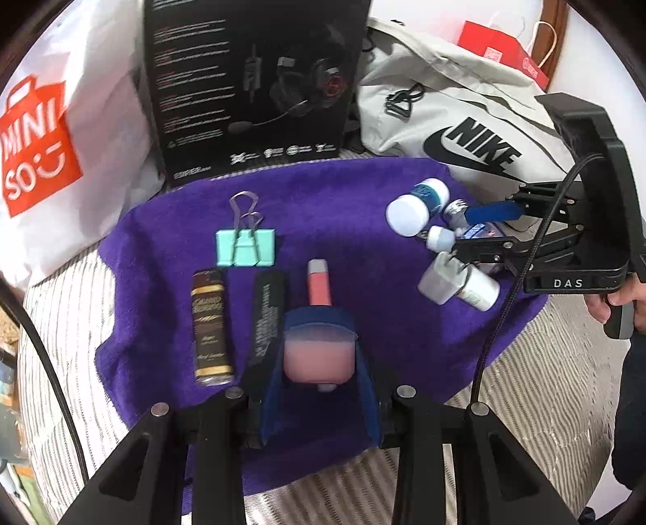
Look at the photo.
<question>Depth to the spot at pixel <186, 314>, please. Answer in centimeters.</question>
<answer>15.1</answer>
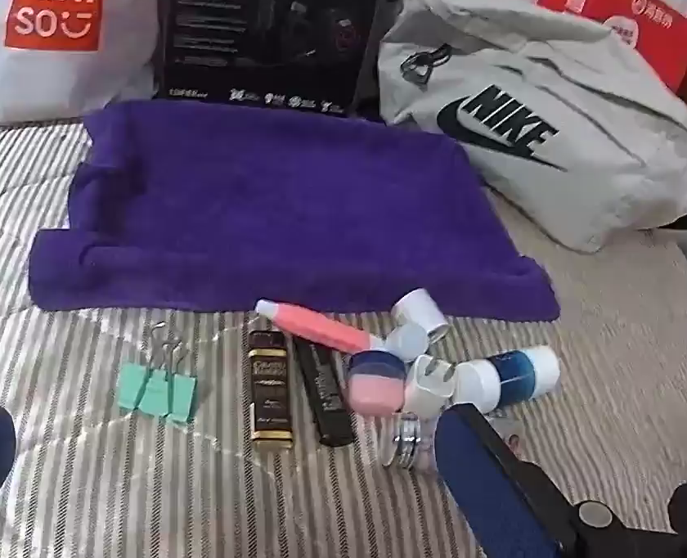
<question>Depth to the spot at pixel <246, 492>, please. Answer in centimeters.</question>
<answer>24.5</answer>
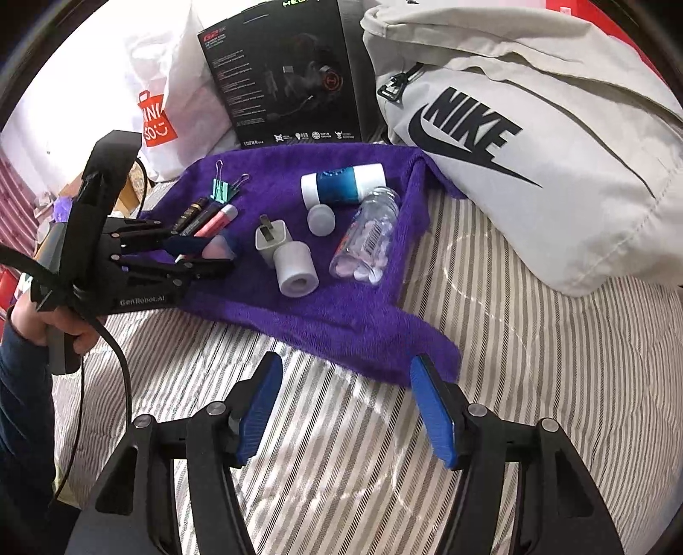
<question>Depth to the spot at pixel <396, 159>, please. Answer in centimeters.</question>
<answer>23.6</answer>
